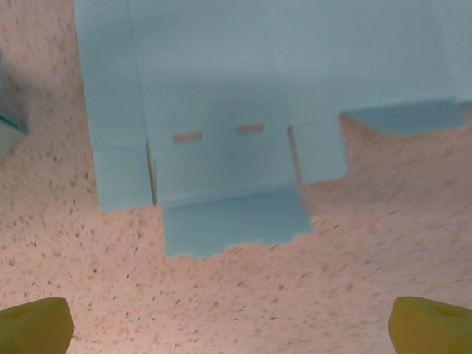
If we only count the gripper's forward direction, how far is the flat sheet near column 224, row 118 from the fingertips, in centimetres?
approximately 16.5 centimetres

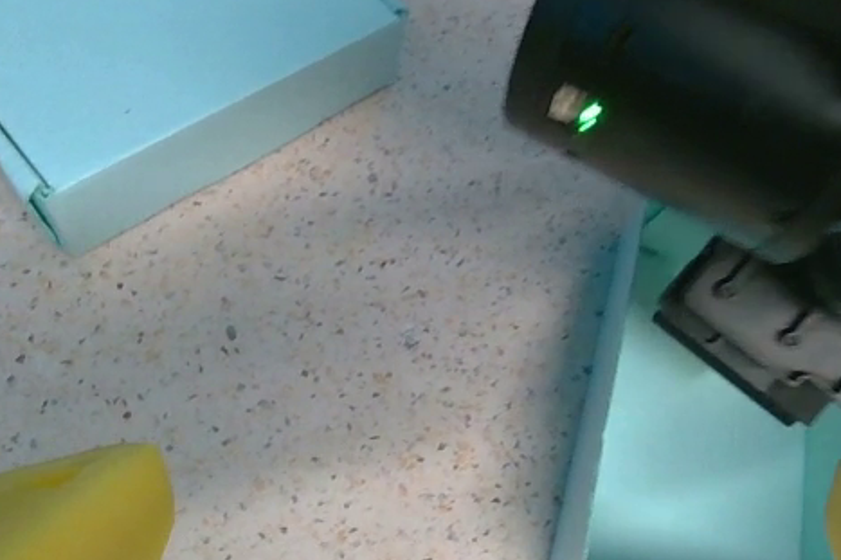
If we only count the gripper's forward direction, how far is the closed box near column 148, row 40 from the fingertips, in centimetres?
approximately 17.7 centimetres

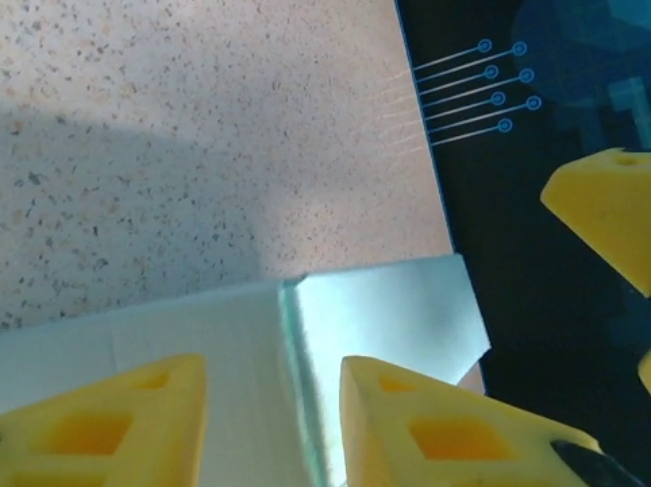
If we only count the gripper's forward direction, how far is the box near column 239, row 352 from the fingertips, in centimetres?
approximately 0.8 centimetres

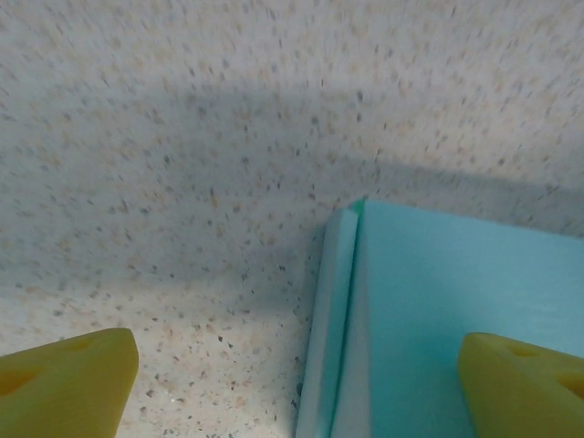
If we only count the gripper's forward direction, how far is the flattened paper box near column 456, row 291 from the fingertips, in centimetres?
approximately 2.5 centimetres

